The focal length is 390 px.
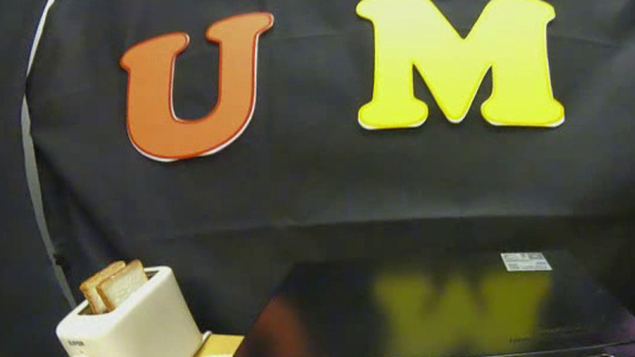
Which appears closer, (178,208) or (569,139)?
(569,139)

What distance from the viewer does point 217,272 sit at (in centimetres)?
65.1

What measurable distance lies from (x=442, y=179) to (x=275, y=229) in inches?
11.04

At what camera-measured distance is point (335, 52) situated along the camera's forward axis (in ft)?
1.915

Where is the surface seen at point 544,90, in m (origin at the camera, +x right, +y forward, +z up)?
(0.337, 0.517, 0.181)

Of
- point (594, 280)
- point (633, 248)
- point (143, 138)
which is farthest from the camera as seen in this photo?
point (143, 138)

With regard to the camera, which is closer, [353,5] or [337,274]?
[337,274]

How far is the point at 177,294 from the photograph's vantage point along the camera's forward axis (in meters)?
0.536

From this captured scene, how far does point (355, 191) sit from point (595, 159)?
0.394 meters

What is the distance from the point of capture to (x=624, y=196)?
478mm

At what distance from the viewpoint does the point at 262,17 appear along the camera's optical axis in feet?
1.975

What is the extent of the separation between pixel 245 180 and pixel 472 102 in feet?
1.259

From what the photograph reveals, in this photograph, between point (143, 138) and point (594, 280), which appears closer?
point (594, 280)

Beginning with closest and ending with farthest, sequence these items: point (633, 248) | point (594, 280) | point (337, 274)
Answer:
point (594, 280)
point (337, 274)
point (633, 248)

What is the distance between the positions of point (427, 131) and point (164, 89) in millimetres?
472

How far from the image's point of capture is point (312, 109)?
596 mm

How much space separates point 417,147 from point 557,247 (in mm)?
294

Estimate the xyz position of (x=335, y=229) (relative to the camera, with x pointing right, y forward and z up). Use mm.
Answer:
(28, 600, -92)

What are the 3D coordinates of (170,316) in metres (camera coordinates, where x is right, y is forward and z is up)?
(-0.229, 0.499, -0.205)

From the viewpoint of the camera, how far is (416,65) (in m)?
0.561

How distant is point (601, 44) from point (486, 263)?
0.500 meters

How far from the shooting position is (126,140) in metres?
0.667

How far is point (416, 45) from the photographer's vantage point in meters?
0.558
